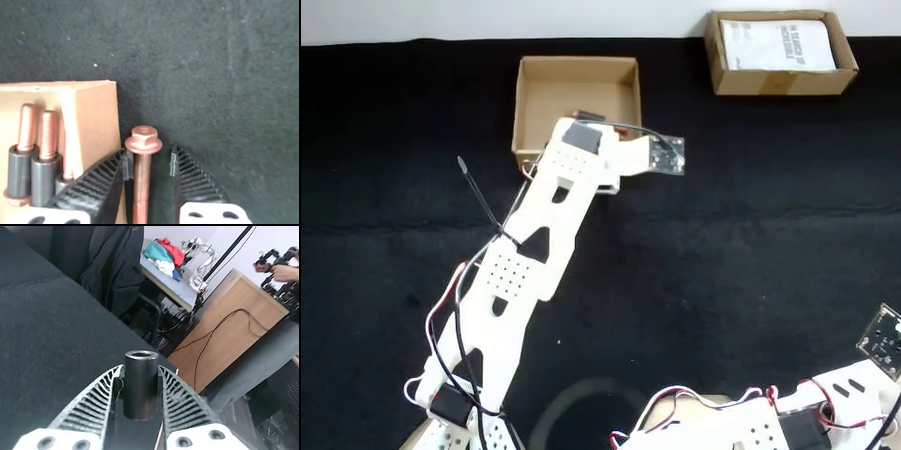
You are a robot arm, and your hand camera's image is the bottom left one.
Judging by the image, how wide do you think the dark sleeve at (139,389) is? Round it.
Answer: 0.02 metres
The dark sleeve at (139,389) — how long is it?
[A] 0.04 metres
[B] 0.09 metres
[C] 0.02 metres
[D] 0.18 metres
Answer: [A]
